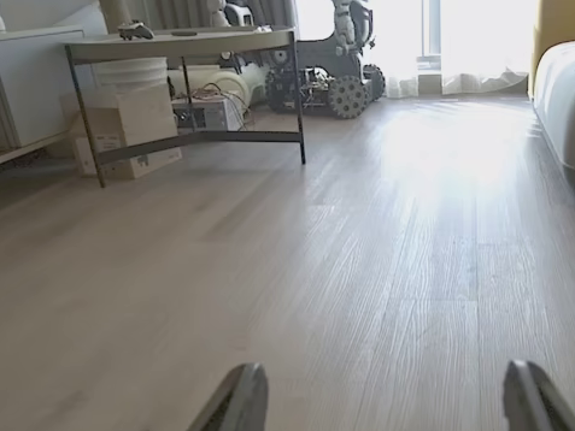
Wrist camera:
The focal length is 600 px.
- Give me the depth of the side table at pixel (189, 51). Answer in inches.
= 85.1
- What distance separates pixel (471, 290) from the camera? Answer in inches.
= 47.9
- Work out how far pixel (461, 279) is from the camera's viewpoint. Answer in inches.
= 49.9
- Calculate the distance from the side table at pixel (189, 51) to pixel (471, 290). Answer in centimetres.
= 137.7
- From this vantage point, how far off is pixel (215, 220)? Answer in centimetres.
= 183.7
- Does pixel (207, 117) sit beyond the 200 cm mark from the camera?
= yes
